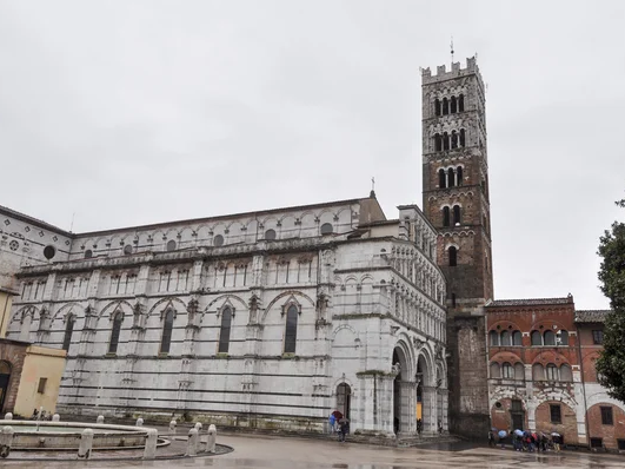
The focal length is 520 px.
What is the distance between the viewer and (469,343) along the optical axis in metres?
45.8

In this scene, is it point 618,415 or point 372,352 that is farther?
point 618,415

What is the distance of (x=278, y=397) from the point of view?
35638 mm

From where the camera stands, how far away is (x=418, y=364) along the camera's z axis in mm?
41223

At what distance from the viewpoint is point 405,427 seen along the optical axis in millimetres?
36363

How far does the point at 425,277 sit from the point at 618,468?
19.5 m

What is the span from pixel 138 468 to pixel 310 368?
20.9 meters

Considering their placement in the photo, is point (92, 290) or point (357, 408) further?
point (92, 290)

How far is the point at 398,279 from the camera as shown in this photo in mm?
35797

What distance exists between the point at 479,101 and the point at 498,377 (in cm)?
2802

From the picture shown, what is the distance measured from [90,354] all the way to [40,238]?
1551 centimetres

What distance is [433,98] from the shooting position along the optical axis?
180ft

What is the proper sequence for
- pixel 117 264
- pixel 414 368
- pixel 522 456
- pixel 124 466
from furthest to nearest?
pixel 117 264 > pixel 414 368 > pixel 522 456 > pixel 124 466

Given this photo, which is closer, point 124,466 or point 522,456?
point 124,466

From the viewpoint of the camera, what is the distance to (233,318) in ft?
128

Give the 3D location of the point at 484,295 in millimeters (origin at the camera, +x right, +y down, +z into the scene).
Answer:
(15223, 5375, 46215)

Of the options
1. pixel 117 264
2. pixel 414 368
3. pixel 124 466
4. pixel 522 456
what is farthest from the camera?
pixel 117 264

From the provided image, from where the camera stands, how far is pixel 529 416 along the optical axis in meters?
42.4

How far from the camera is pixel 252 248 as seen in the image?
39965 millimetres

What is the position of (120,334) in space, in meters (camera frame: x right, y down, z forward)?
(-15.92, 8.26, 43.06)

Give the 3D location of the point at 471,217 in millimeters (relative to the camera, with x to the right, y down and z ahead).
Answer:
(14763, -1580, 48462)

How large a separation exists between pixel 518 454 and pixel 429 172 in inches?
1114

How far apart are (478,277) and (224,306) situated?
2275 centimetres
